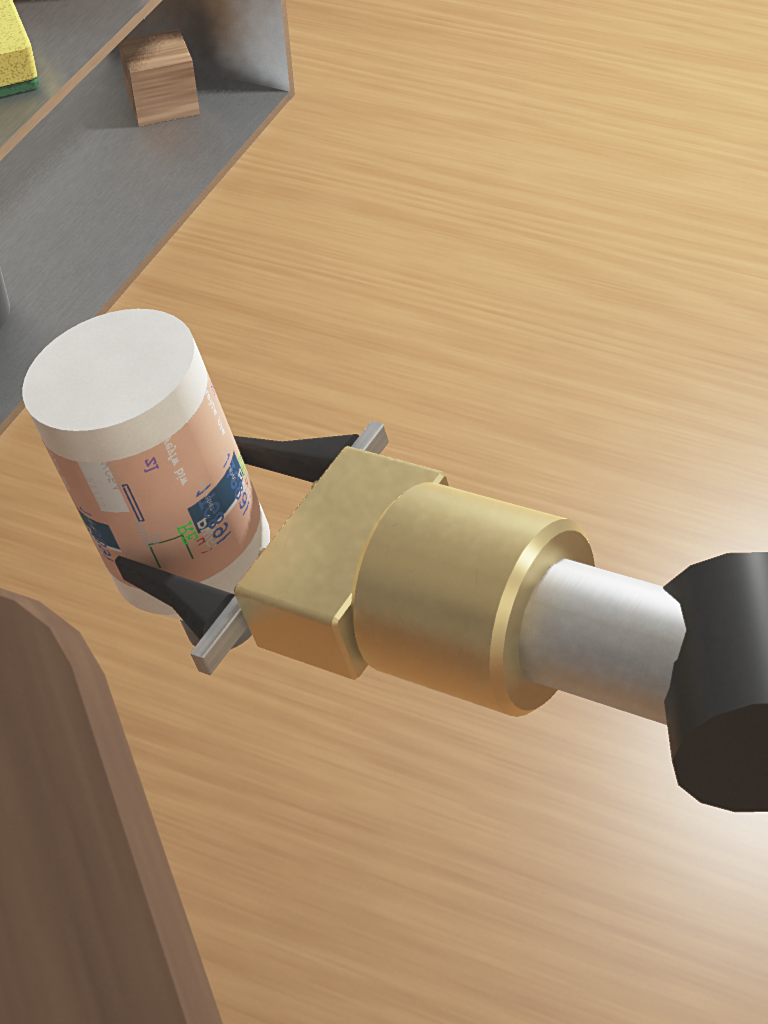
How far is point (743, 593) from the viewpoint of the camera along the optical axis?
21.54 inches

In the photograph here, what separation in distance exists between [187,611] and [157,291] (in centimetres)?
59.1

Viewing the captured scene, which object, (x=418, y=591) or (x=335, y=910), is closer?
(x=418, y=591)

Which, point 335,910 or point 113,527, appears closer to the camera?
point 113,527

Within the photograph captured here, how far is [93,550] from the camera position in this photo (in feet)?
3.36

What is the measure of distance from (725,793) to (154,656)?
0.47 meters

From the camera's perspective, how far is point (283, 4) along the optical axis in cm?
128.0

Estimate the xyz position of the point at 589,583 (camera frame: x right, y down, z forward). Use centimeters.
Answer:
(6.5, 2.2, 57.3)

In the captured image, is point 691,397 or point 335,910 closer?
point 335,910

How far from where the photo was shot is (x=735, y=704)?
52.1 cm

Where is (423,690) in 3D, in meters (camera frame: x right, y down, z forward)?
(0.020, 0.092, 0.942)

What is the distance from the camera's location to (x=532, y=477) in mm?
1048

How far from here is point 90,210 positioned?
1237 mm

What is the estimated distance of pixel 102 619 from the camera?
38.87 inches

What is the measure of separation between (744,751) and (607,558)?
0.47 metres

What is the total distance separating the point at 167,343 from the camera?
630 mm

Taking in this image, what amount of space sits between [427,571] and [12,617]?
22.5 centimetres

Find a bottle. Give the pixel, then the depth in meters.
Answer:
(147, 452), 0.617 meters
